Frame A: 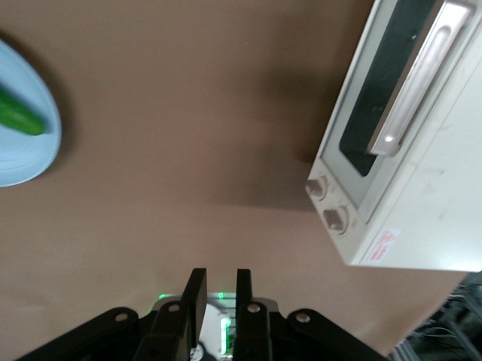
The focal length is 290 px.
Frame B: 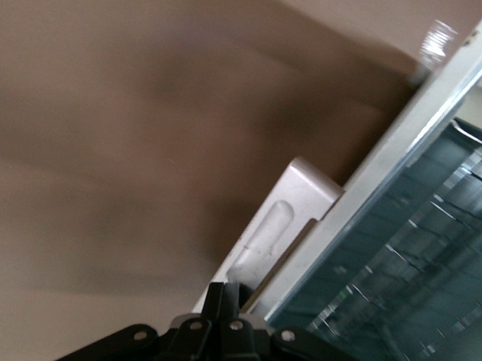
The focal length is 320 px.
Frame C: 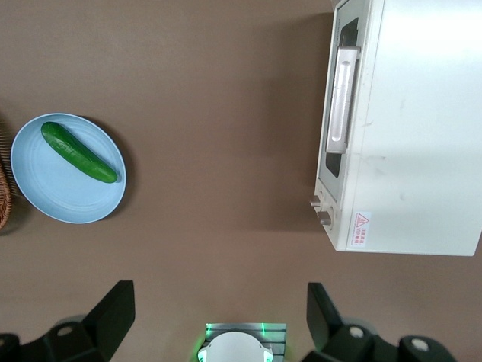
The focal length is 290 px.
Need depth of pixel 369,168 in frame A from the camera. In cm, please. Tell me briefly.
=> 33.0 centimetres.
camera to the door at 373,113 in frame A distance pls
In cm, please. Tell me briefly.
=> 35.1 centimetres.
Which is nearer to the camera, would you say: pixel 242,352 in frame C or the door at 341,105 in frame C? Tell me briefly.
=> The door at 341,105 in frame C is in front.
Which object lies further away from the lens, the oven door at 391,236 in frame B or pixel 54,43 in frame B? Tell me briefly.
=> The oven door at 391,236 in frame B is the farther one.
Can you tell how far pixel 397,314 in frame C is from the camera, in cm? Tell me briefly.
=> Close to 70.5 centimetres.
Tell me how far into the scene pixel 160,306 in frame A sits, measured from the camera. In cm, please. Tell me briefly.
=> Its depth is about 11.2 centimetres.
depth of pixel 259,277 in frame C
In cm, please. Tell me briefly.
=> 67.7 centimetres or so.
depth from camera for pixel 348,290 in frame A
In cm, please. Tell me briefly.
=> It's about 73.6 centimetres away.
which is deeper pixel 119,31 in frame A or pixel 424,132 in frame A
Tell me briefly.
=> I think pixel 119,31 in frame A.
